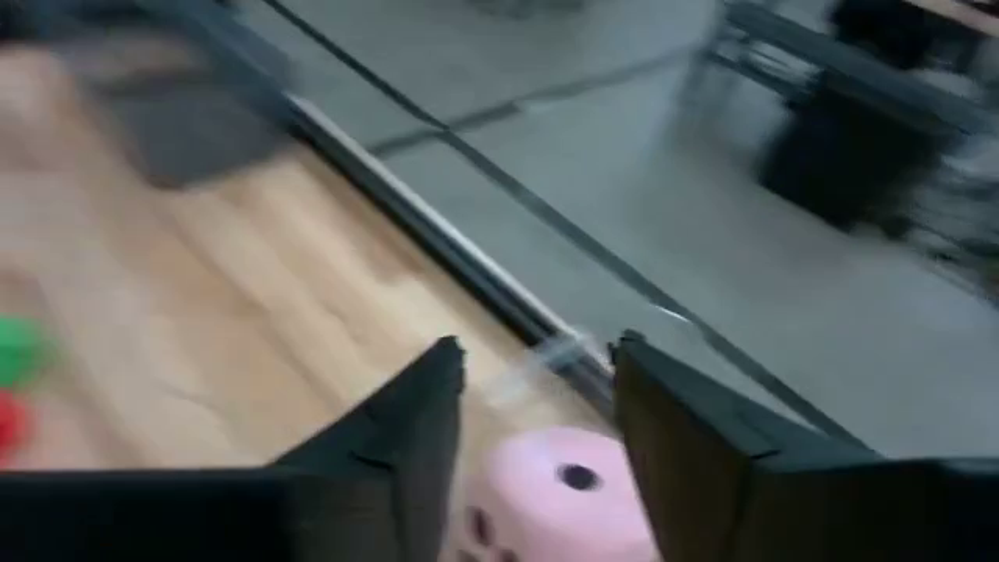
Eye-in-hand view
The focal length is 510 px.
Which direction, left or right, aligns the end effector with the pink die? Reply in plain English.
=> To center on the pink die, the arm must translate right.
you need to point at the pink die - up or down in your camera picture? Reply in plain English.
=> In the gripper's camera frame, the direction toward the pink die is down.
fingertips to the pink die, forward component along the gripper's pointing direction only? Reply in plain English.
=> The forward distance from the fingertips along the gripper's pointing direction to the pink die is 7.4 cm.
